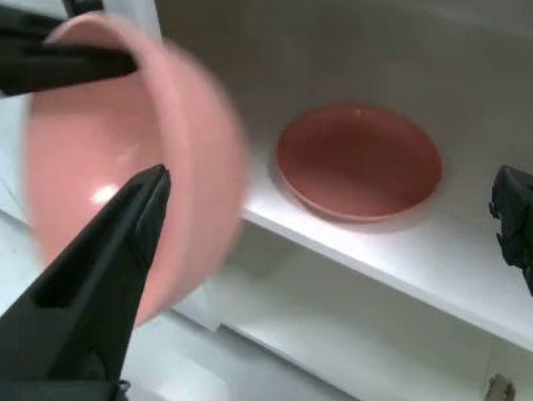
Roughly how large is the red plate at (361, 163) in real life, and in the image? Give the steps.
True span ≈ 16.1 cm
Edges: (275, 163), (441, 163)
Span in pixels = 441 - 275 = 166 px
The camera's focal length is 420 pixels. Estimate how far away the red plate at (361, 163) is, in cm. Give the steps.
Distance from the camera = focal length · true span / span in pixels = 420 · 16.1 / 166 = 40.7 cm
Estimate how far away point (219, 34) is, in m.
0.593
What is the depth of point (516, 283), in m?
0.348
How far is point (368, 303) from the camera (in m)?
0.628
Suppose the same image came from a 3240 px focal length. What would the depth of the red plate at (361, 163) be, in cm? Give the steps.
Distance from the camera = focal length · true span / span in pixels = 3240 · 16.1 / 166 = 314.2 cm
